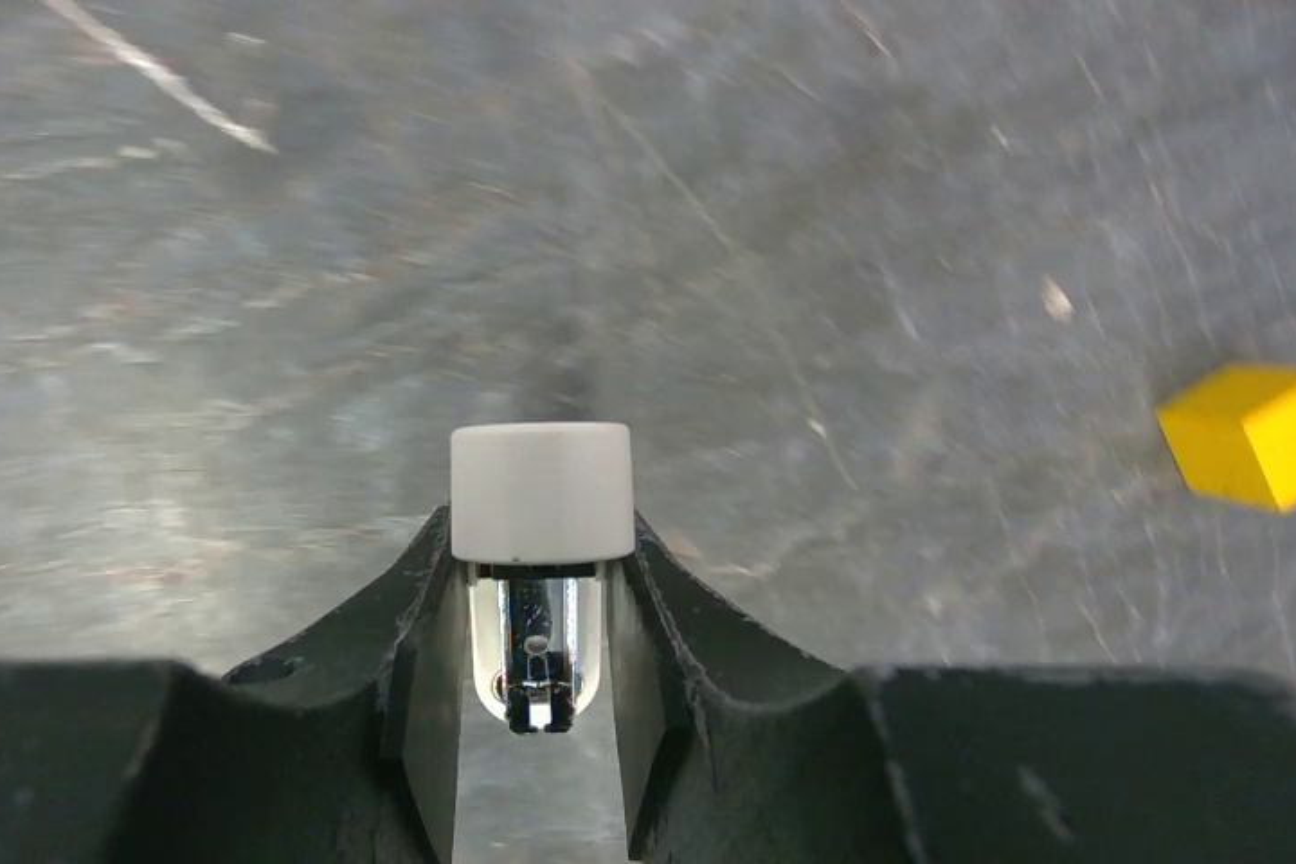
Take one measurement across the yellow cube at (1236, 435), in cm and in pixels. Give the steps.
True size ~ 3.7 cm
Edges: (1236, 364), (1236, 503)
Apparent size = 503 - 364 = 139 px
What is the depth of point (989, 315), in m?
0.199
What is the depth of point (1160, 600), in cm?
21.4
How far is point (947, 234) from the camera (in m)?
0.195
